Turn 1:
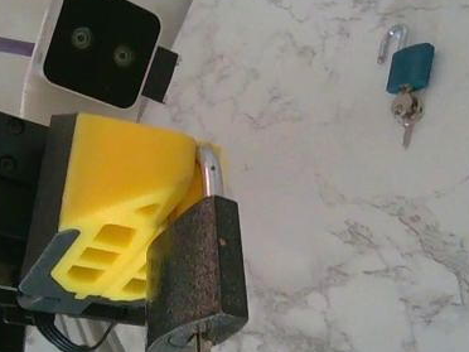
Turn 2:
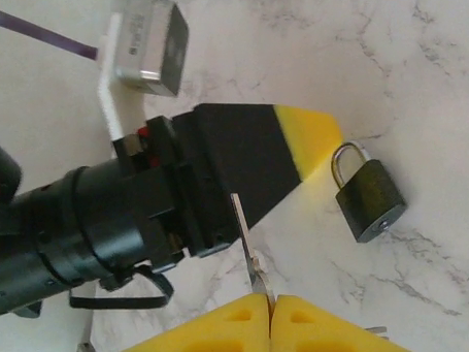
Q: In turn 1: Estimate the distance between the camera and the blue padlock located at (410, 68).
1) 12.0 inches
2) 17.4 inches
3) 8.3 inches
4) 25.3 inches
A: 1)
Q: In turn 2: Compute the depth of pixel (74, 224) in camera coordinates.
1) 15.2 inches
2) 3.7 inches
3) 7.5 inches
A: 3)
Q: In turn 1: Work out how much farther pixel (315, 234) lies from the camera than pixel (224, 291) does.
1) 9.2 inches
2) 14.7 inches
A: 1)
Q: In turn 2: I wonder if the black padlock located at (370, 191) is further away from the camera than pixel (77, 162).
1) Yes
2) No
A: 2)
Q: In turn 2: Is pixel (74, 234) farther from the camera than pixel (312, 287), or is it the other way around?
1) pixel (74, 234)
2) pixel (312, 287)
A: 2)
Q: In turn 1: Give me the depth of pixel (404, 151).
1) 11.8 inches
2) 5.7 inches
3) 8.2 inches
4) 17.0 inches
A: 1)
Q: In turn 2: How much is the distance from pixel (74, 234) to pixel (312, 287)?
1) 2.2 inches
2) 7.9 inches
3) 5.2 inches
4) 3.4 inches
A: 3)
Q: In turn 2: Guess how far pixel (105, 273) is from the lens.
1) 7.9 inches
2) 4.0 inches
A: 1)
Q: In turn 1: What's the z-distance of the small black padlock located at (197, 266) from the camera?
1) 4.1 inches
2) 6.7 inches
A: 1)
